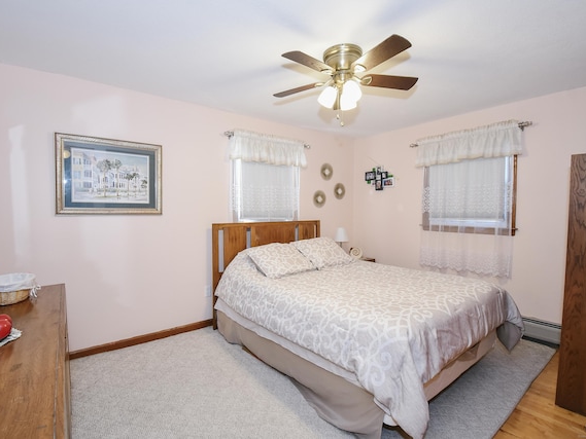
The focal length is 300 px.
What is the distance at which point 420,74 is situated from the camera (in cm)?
240

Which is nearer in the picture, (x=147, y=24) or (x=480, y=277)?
(x=147, y=24)

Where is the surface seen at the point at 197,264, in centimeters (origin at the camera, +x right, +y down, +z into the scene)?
(-103, 48, 313)

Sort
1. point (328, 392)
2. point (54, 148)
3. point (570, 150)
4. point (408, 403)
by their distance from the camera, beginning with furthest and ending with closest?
point (570, 150) > point (54, 148) > point (328, 392) > point (408, 403)

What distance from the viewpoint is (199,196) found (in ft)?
10.3

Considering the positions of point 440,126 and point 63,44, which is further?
point 440,126

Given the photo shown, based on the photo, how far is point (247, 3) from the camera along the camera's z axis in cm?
155

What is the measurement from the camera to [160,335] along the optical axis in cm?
290

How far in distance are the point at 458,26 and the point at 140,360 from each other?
3347mm

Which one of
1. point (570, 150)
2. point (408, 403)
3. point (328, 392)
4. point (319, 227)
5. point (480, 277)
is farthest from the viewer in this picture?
point (319, 227)

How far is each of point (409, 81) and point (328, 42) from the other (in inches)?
22.5

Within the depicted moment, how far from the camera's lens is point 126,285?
271cm

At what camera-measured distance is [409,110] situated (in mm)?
3268

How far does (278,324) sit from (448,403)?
1266 millimetres

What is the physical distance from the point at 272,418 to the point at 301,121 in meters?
3.06

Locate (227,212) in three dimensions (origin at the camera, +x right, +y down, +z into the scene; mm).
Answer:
(-752, -81, 3338)

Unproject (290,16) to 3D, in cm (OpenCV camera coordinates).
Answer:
(-1, -113, 165)

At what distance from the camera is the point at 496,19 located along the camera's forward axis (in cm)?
171

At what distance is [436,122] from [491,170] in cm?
88

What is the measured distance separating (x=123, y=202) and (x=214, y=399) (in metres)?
1.85

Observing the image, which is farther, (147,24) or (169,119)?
(169,119)

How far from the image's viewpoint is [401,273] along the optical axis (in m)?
2.85

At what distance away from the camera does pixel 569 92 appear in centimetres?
278
